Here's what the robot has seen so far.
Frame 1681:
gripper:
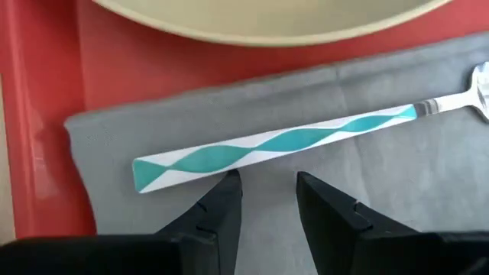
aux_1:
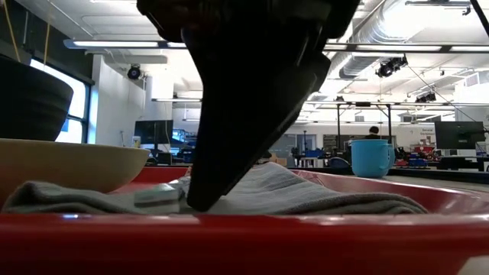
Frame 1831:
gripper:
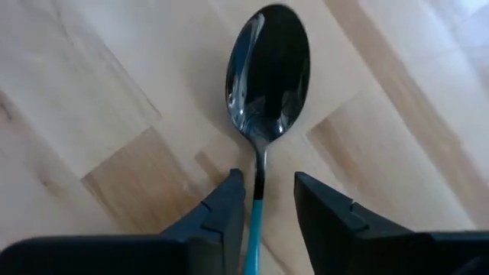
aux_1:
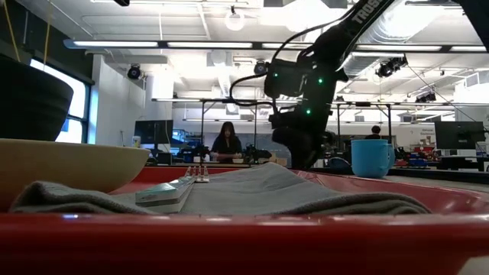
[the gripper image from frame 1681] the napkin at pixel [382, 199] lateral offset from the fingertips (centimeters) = 5.0 to the right
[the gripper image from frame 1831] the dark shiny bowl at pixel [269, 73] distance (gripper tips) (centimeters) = 4.6
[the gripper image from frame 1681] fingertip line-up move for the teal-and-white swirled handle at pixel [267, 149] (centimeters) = 0.2 to the left, 1.3 up
